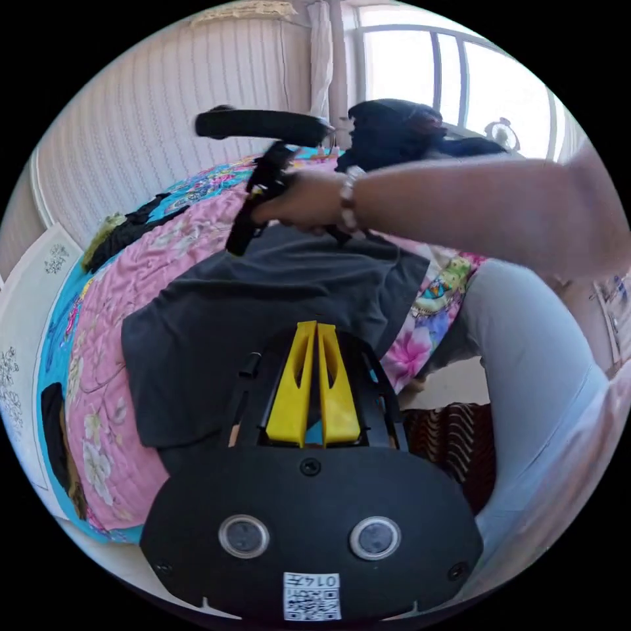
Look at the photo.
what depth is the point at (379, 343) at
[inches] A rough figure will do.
approx. 9 in
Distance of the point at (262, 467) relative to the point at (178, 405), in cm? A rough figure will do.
approx. 20 cm
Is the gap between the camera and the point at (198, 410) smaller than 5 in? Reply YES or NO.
NO
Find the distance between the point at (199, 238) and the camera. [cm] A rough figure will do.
approx. 39 cm
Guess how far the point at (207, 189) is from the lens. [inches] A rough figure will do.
approx. 27 in
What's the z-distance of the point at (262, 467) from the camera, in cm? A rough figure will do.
approx. 4 cm
